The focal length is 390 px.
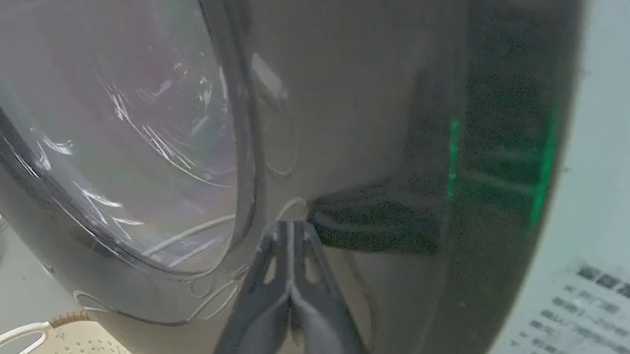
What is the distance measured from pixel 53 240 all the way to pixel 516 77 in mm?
352

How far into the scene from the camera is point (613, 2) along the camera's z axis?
0.08m

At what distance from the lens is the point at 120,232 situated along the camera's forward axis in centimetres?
29.9

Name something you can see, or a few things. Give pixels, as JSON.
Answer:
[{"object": "door", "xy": [372, 87]}, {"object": "bulging glass", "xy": [110, 87]}]

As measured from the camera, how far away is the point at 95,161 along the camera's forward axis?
0.31m

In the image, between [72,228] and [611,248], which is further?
[72,228]

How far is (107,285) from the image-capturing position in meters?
0.29

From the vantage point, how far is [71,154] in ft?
1.03

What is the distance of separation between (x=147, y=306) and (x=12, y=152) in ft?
0.62

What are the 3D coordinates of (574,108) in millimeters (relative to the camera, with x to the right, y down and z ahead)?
(58, -15, 92)

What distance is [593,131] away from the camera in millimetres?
93

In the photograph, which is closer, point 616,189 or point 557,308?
point 616,189

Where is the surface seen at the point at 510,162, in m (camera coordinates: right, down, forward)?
(0.049, -0.003, 0.102)

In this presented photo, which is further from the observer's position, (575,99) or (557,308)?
(557,308)

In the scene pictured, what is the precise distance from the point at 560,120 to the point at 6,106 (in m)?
0.38

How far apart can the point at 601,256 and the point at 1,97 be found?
0.40 meters

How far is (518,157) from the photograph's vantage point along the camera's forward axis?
0.330ft

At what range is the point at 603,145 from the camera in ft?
0.31
